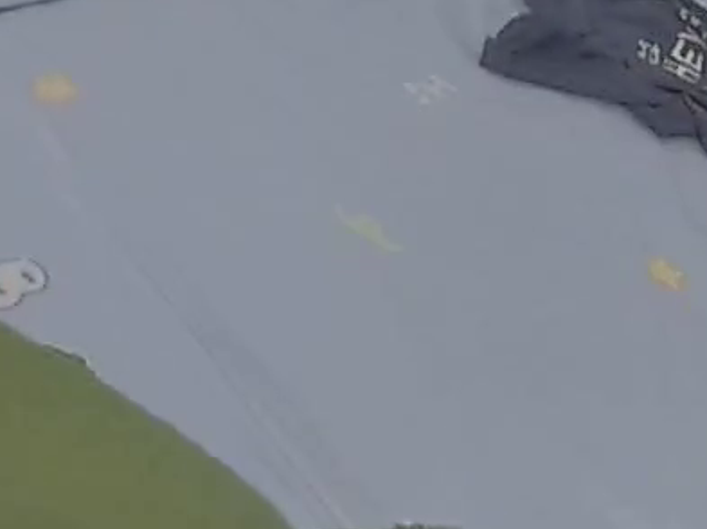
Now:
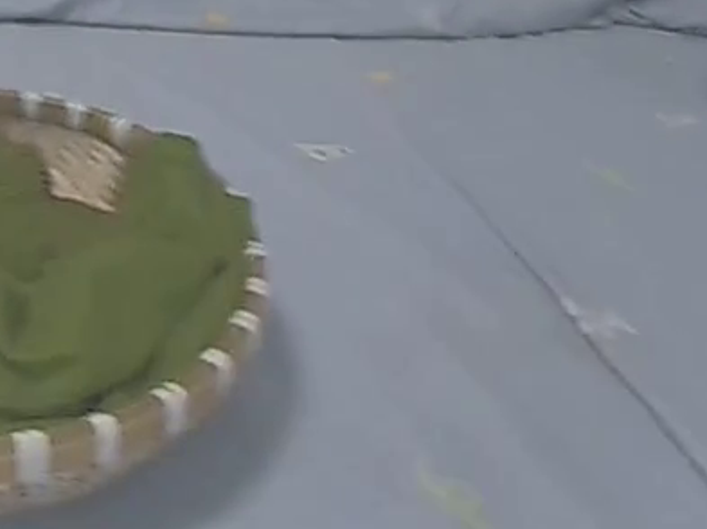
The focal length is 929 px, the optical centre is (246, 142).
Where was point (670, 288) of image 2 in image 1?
[484, 403]
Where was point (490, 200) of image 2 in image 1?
[245, 300]
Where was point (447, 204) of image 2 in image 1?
[191, 323]
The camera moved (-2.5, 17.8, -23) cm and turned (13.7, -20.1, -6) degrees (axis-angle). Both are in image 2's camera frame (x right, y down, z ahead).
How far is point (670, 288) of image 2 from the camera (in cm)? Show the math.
Same point in image 1: (484, 403)
Lens distortion: too large to triangulate
Depth: about 61.9 cm
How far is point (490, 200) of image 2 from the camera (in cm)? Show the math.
Same point in image 1: (245, 300)
Lens distortion: small
Without the rotation = (245, 300) rotated by (-13.7, 20.1, 6) degrees = (567, 581)
Disparity in y = 581 - 200 = 381 px
Pixels from centre = 581 - 142 = 439 px
Depth = (focal length * move down - pixels from centre * move ahead) / disparity = (929 * 17.8 - 439 * (-23)) / 381 = (16536.2 - (-10097)) / 381 = 26633.2 / 381 = 69.9 cm
